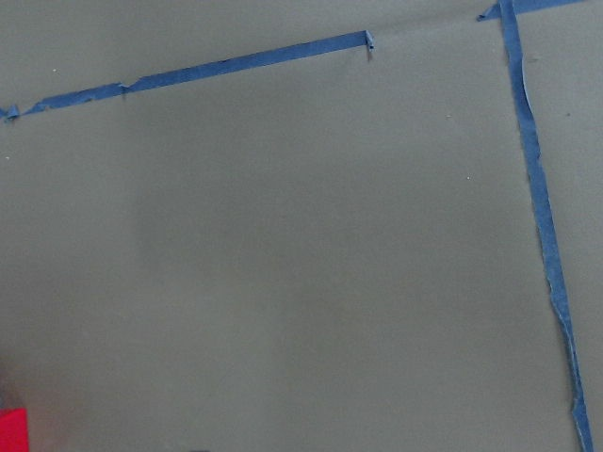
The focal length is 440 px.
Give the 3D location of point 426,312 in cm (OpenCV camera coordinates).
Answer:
(8.0, 5.7, 28.1)

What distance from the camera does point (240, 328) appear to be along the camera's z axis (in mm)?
299

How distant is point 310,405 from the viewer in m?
0.29

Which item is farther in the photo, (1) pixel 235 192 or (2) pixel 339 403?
(1) pixel 235 192

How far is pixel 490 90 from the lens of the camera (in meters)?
0.28

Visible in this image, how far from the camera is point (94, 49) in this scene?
0.33 m

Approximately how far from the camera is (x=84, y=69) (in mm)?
330

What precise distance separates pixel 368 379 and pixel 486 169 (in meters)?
0.16

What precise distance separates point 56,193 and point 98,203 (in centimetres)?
3.6

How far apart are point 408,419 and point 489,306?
3.49 inches

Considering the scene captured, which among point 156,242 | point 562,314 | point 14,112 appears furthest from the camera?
point 14,112

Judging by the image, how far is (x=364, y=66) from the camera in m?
0.30

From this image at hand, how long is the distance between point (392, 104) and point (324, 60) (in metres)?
0.06

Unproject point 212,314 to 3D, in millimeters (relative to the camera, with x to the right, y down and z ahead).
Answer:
(-63, 62, 303)

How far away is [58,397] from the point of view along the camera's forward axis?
0.32 metres

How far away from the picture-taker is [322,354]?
11.40 inches

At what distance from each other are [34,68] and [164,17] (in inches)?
4.39

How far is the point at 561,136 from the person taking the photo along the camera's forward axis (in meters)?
0.28

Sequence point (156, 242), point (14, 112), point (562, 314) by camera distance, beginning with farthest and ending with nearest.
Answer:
1. point (14, 112)
2. point (156, 242)
3. point (562, 314)

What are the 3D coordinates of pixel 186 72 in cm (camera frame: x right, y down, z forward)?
(-8.5, -11.1, 31.7)

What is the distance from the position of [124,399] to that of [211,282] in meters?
0.10
